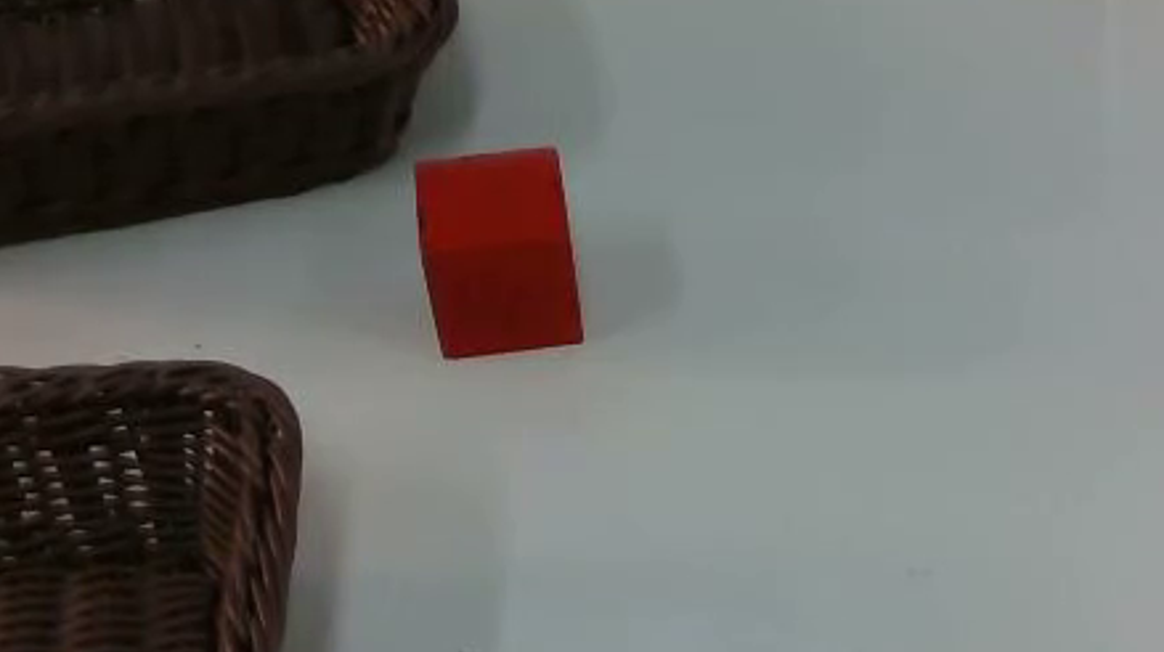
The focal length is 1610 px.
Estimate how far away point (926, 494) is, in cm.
50.8
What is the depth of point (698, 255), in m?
0.587
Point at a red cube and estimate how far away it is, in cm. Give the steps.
Pixel: (497, 250)
Opposite edges: (485, 155), (509, 350)
Size in the image = sqrt((509 - 485)^2 + (350 - 155)^2) = 196 px
True size: about 6.6 cm
Depth = focal length * true size / size in the image = 1610 * 6.6 / 196 = 54.2 cm
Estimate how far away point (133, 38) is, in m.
0.668
